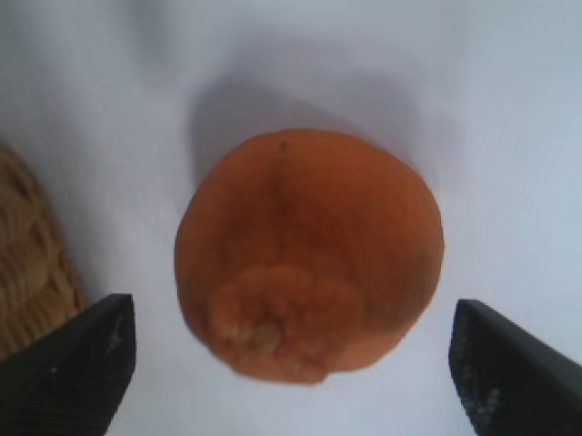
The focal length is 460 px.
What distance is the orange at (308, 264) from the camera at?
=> 12.0 centimetres.
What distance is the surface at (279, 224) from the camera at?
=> 12.7 centimetres.
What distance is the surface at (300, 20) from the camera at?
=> 15.4 centimetres.
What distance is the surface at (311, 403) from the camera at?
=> 21.0 centimetres.
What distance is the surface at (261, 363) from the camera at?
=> 12.0 centimetres.
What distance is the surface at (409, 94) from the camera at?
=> 15.6 centimetres.
